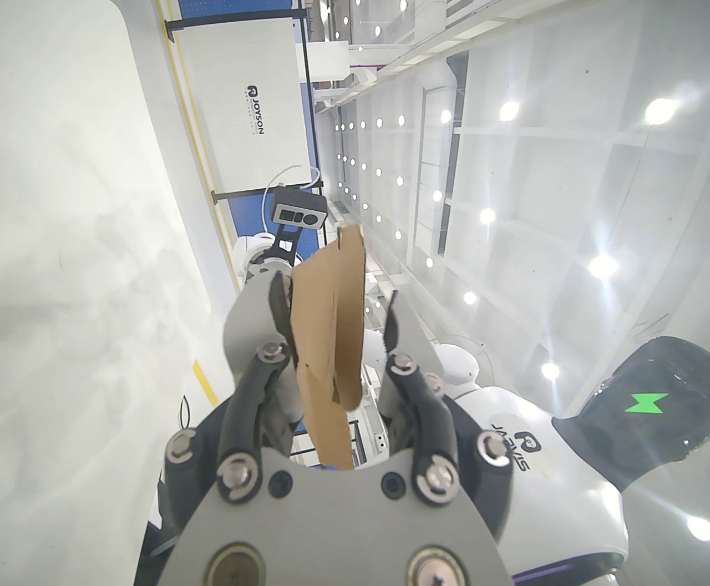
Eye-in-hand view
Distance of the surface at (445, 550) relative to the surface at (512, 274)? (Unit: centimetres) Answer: About 504.4 centimetres.
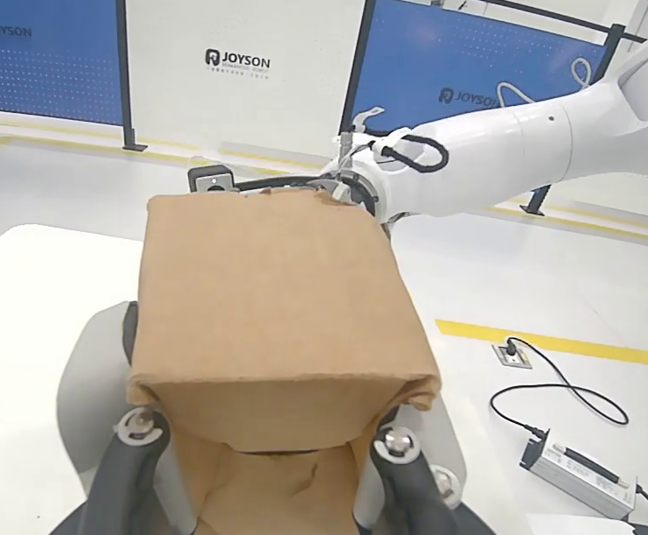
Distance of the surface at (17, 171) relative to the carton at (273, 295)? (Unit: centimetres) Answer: About 282.3 centimetres.
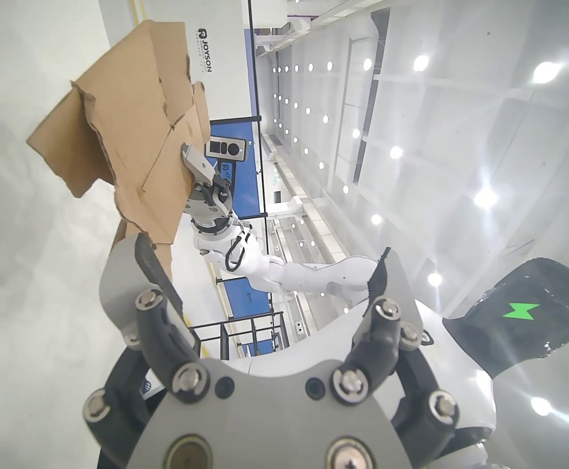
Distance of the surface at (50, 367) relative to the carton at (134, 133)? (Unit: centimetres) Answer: About 28.0 centimetres.
